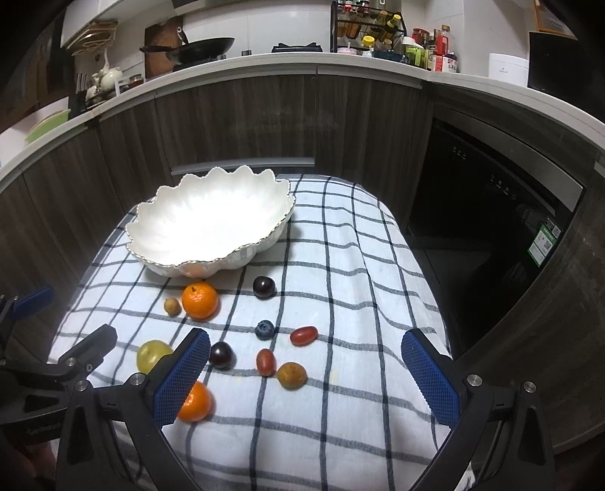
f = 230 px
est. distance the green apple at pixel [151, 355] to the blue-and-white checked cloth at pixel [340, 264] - 0.264 m
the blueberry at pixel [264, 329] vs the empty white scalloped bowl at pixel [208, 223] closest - the blueberry
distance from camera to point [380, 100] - 0.602 m
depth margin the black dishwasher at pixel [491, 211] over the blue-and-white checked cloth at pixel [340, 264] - 0.073 m
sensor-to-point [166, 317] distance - 0.260 m
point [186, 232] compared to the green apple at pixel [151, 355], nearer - the green apple at pixel [151, 355]
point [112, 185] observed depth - 0.789 m
